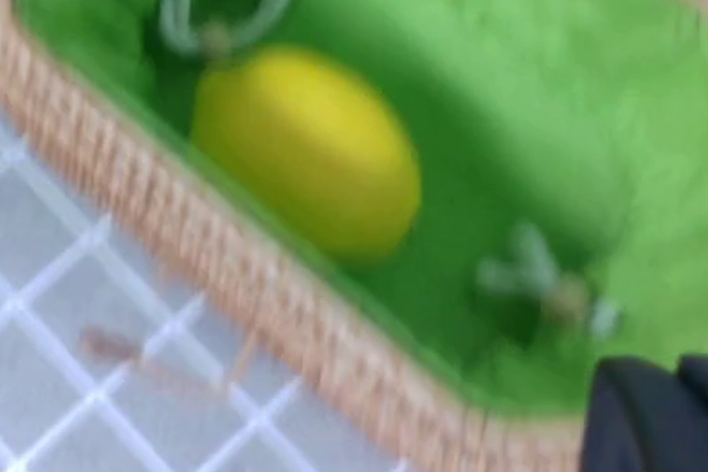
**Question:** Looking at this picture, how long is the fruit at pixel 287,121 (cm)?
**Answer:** Maybe 9.5 cm.

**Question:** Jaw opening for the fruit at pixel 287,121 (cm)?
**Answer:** That'd be about 6.3 cm.

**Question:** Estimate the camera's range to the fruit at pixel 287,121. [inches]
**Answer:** The depth is 16.2 in.

